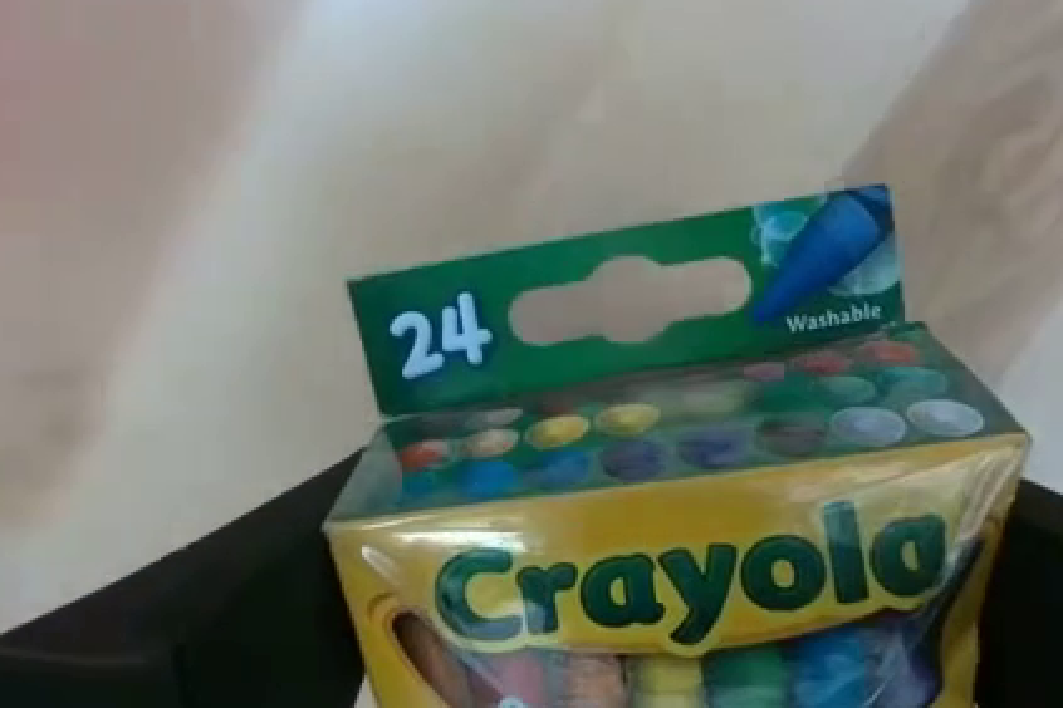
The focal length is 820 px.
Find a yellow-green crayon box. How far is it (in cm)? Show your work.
Pixel: (667, 523)
Edge pixels: (348, 485), (1013, 485)
Size in the image = 1013 − 348 = 665 px
Real size ≈ 6.8 cm
Depth = focal length × real size / size in the image = 820 × 6.8 / 665 = 8.4 cm
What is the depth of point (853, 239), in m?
0.106
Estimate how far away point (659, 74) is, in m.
0.129
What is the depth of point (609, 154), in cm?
13.3
